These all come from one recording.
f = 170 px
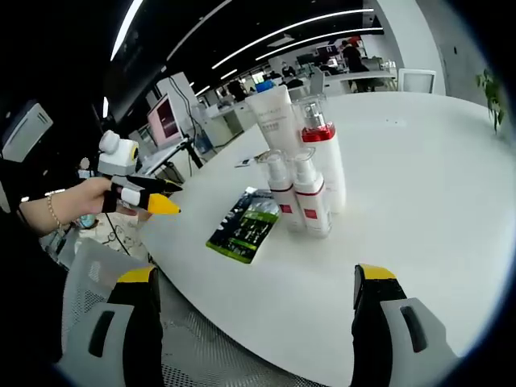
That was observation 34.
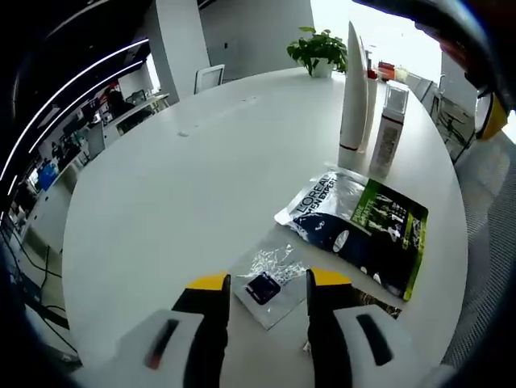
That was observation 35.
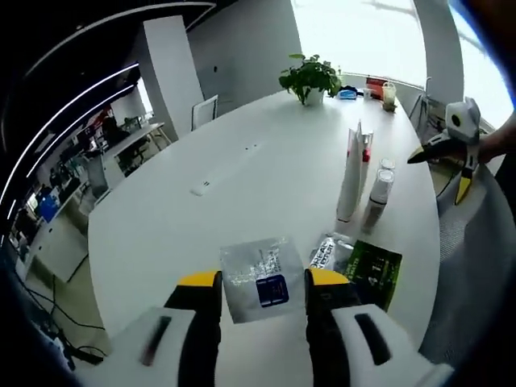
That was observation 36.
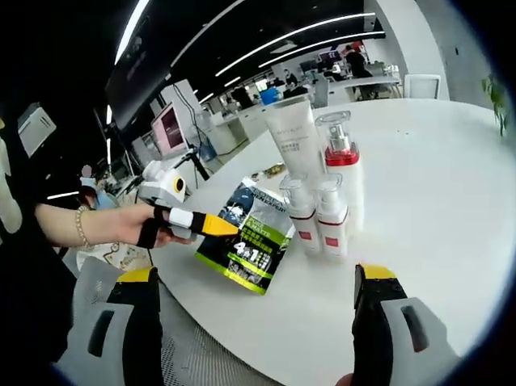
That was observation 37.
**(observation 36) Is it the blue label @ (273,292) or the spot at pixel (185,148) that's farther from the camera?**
the spot at pixel (185,148)

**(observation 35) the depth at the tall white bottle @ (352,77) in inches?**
approximately 4.8 in

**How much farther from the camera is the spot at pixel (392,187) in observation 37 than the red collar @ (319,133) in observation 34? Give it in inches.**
2.9 in

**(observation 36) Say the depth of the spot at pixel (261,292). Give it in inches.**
approximately 4.2 in

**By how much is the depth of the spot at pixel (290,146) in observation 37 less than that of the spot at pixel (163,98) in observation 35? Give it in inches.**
62.5 in

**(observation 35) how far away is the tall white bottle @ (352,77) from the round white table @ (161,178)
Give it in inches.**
approximately 12.1 in

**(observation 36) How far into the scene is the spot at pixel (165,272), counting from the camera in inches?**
approximately 10.8 in

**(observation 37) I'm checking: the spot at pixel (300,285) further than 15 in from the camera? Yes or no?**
no

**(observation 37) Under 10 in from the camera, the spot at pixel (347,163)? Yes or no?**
yes

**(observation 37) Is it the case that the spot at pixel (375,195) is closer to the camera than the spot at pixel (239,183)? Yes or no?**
yes

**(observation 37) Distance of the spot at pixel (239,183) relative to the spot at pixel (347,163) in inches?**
approximately 15.7 in

